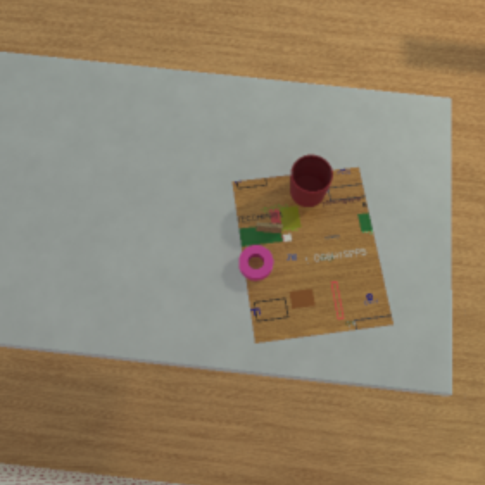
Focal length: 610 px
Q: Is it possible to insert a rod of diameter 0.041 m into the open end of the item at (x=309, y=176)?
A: yep
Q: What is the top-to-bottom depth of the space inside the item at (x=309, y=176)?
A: approximately 0.075 m
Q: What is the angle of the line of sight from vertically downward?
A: approximately 20°
